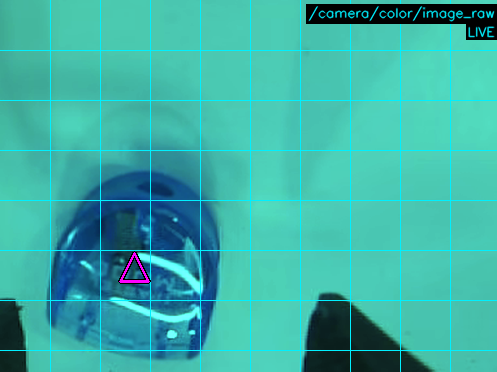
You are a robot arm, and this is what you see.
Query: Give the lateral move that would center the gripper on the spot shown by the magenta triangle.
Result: Looks like 0.2 inches to the left.
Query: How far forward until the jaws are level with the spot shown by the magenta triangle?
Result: Around 0.6 inches forward.
